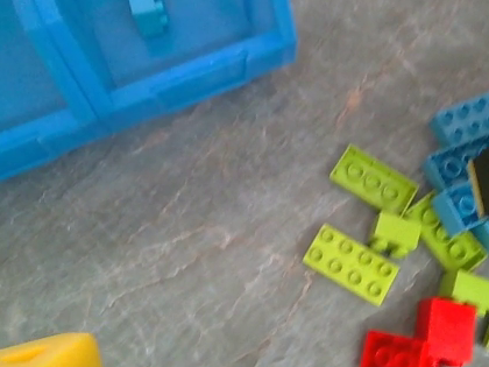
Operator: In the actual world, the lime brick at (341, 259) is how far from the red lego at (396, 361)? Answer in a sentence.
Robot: As the crow flies, the lime brick at (341, 259) to the red lego at (396, 361) is 7.8cm.
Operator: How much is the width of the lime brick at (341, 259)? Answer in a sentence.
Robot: The width across the lime brick at (341, 259) works out to 3.2cm.
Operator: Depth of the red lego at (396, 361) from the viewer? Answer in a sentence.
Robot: From the lens, the red lego at (396, 361) is about 30.0cm away.
